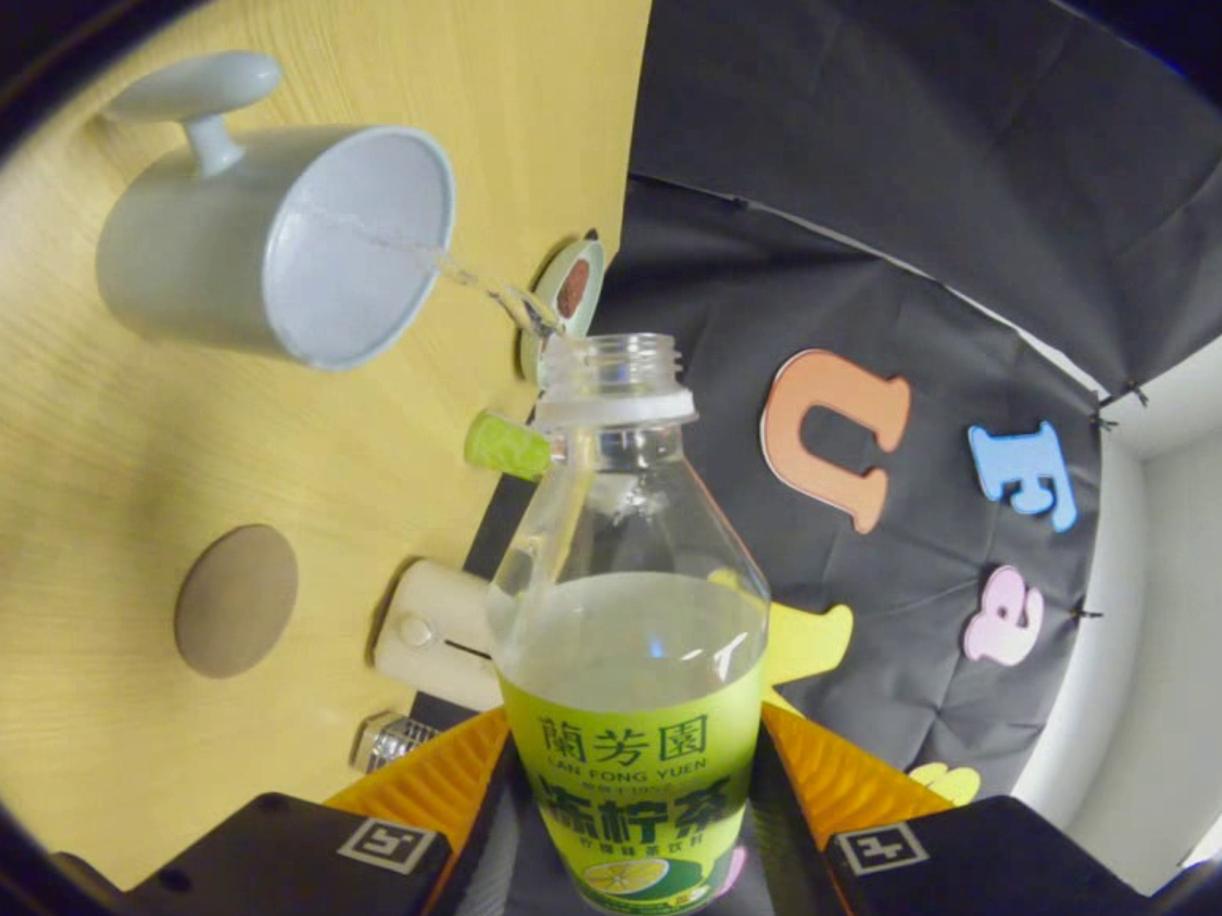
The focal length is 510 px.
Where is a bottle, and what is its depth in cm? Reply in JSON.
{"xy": [626, 590], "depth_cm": 9.9}
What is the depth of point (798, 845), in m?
0.076
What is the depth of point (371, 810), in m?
0.078
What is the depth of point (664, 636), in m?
0.097
